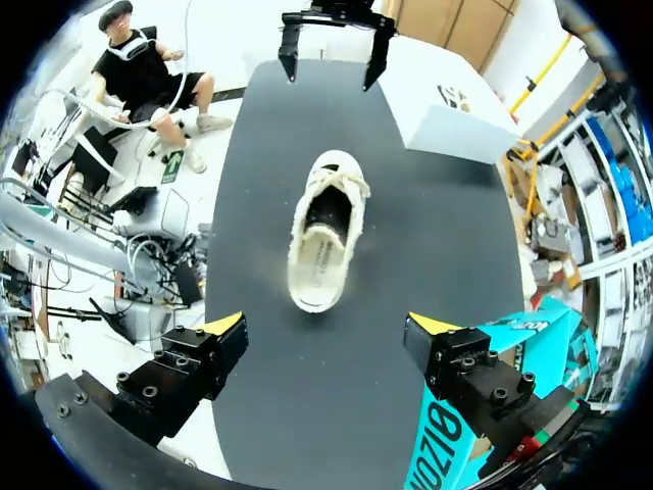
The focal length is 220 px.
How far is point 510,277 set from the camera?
0.36m

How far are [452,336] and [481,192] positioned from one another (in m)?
0.49

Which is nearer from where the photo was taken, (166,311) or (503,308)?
(503,308)

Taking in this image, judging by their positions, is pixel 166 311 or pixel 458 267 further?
pixel 166 311

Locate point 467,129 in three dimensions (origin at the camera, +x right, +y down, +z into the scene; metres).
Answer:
(0.285, -0.231, 0.327)

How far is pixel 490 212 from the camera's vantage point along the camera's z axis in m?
0.40

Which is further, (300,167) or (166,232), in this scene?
(166,232)

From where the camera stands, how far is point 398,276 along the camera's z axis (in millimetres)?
341

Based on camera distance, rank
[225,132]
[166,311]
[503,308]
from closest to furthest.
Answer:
[503,308] → [166,311] → [225,132]

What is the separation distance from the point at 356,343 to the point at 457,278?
22.1 centimetres

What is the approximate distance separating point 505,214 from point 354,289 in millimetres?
433

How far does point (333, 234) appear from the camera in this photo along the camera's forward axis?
26.9 cm

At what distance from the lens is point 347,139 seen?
407 mm

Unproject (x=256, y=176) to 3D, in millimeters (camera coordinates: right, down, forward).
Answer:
(-132, -122, 370)

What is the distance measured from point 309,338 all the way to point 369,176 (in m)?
0.30

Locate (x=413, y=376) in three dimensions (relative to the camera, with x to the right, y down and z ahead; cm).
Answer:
(14.6, 22.8, 29.6)

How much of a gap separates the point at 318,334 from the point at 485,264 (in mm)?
357

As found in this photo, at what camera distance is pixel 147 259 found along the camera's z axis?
2.578ft

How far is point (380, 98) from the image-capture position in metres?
0.46

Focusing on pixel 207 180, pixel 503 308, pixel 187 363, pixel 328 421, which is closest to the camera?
pixel 187 363

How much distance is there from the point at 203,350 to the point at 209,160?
4.863 feet

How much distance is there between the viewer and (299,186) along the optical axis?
370 mm

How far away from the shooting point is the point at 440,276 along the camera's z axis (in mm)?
347
